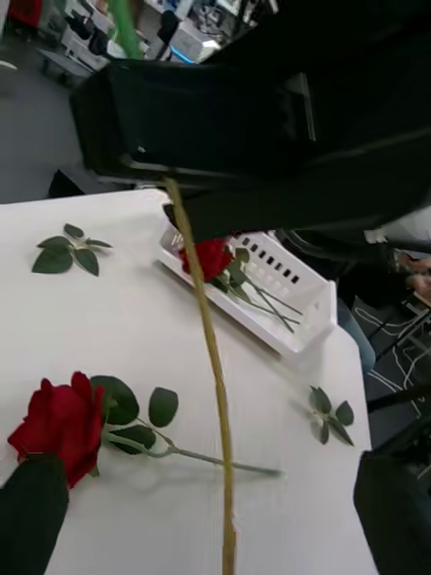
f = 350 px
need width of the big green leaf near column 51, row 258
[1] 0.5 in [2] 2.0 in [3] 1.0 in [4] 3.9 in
2
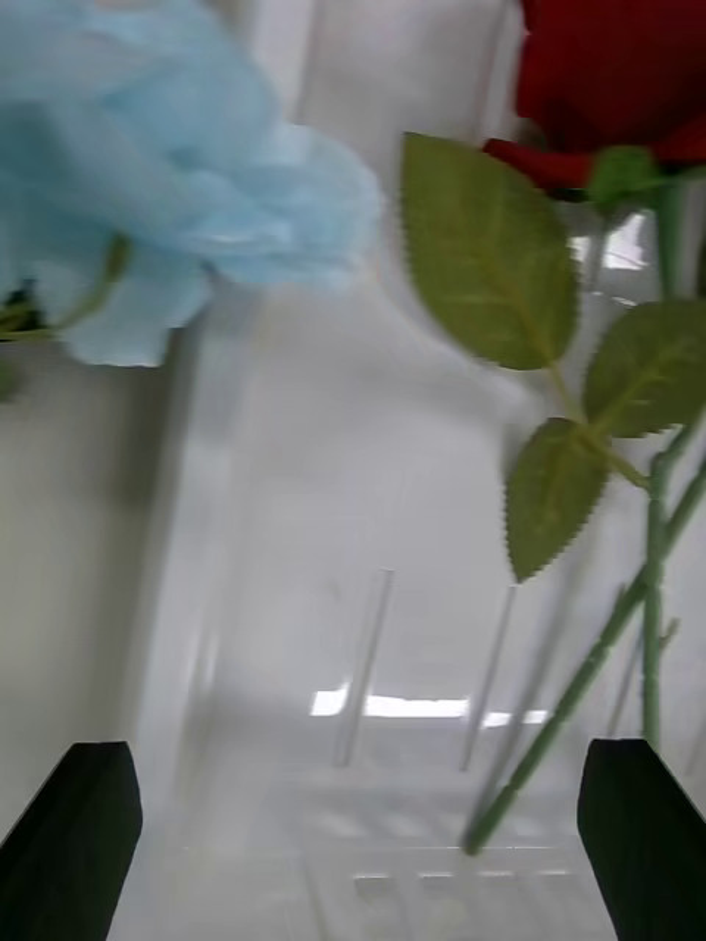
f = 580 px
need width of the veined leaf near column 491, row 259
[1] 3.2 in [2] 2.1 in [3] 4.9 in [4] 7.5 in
2
